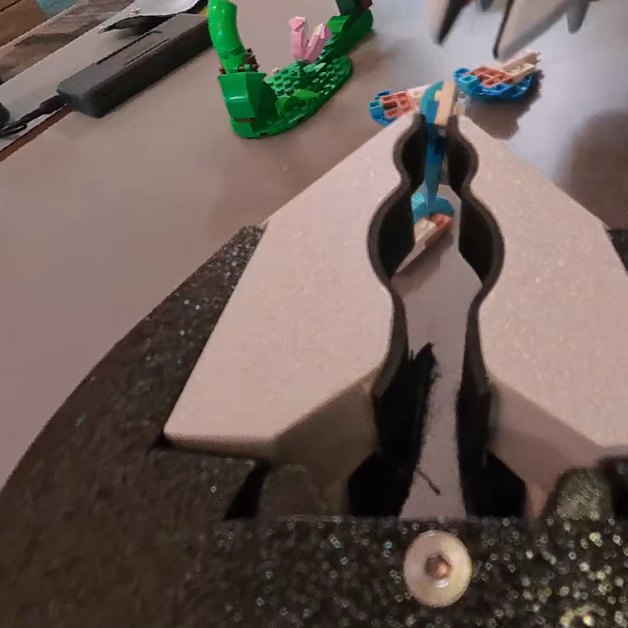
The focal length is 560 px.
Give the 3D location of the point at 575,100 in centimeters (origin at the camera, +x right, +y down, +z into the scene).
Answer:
(13.1, -10.6, 24.5)

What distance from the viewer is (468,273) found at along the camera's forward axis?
21.1cm

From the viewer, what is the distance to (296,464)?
0.235 ft

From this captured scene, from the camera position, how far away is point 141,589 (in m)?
0.059

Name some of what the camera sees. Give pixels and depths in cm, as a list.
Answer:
- black box (137, 62): 44.4 cm

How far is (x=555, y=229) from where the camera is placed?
88 millimetres

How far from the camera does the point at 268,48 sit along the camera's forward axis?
0.427 metres

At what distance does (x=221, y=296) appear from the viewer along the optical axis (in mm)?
88

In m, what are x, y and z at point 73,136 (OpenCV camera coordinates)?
(-0.172, -0.140, 0.443)

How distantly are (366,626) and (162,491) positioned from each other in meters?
0.026

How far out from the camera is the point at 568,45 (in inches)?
10.83

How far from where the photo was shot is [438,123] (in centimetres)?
12.4
